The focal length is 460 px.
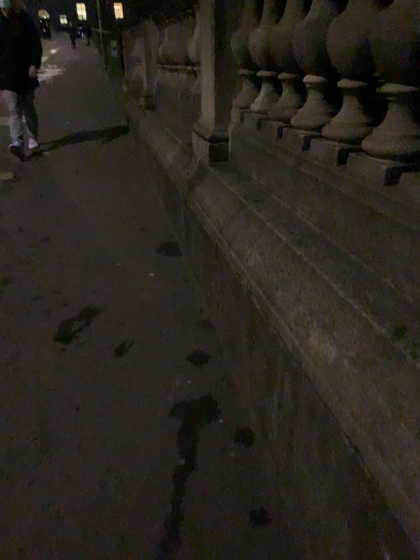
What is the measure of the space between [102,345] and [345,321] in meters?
1.39

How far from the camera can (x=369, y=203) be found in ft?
3.83

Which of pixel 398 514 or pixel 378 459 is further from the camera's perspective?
pixel 378 459

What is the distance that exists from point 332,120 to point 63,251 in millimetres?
2127

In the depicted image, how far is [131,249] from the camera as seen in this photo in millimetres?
3066

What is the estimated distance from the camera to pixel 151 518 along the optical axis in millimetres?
1396

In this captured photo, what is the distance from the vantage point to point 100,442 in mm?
1666

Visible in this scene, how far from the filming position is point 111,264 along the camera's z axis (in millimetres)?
2885

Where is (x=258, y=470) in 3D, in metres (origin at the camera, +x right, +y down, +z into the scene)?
(0.16, 0.63, 1.49)

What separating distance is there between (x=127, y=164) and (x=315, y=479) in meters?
4.17

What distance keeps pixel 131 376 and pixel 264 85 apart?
4.58ft

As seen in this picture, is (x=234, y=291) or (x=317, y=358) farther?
(x=234, y=291)

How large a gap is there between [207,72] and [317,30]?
1.01 m

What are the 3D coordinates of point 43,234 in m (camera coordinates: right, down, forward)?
(-1.20, -0.29, 3.38)

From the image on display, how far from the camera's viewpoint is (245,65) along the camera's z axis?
7.16 feet

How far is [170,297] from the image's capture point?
2.52 m

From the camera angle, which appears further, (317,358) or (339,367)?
(317,358)

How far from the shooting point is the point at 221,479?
1499 mm

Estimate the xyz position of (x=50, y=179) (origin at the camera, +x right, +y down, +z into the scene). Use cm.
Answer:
(-156, -93, 455)

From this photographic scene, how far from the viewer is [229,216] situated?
6.16 feet

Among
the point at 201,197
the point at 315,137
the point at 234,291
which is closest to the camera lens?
the point at 315,137

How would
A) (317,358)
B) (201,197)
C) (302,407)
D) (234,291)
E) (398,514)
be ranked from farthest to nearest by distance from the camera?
(201,197) → (234,291) → (302,407) → (317,358) → (398,514)

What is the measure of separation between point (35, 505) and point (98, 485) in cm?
20
